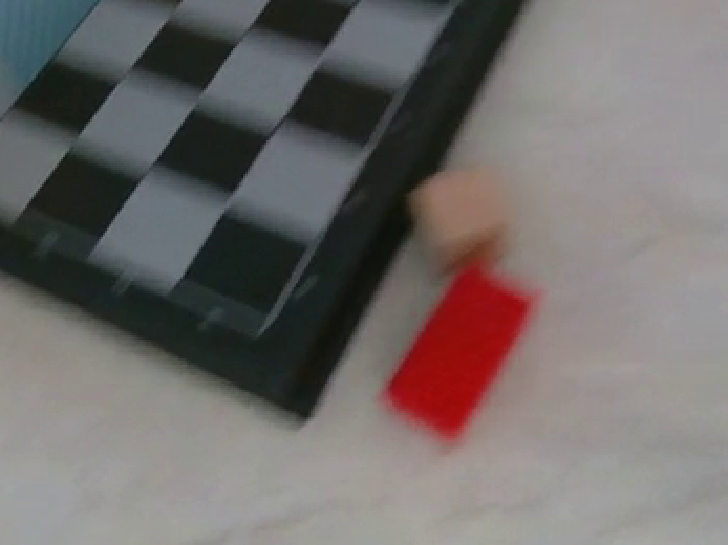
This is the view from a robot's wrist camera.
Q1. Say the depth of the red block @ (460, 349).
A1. 31 cm.

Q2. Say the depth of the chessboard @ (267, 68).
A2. 35 cm.

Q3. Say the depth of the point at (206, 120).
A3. 34 cm.

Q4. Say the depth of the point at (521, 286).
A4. 34 cm.

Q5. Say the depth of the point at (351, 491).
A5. 31 cm.

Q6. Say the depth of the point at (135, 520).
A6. 31 cm.

